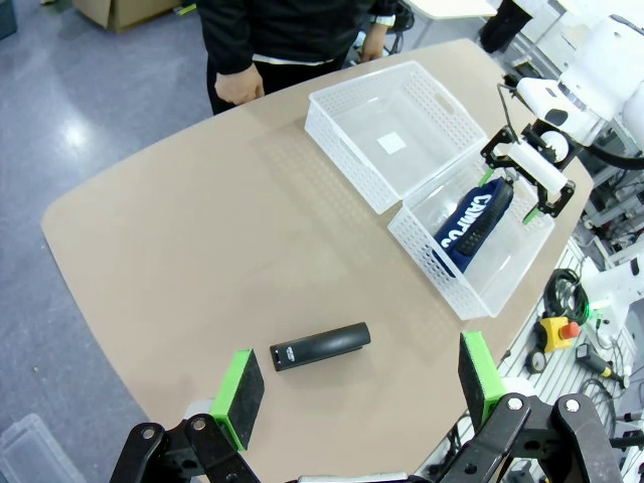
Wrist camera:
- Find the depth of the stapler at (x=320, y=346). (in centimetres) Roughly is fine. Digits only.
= 42
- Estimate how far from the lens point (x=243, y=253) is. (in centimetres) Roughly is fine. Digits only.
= 48
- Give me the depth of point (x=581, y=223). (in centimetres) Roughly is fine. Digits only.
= 215
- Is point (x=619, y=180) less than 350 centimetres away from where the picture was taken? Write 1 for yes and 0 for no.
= 1
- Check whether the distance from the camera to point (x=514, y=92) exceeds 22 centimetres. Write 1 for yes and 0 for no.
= 1
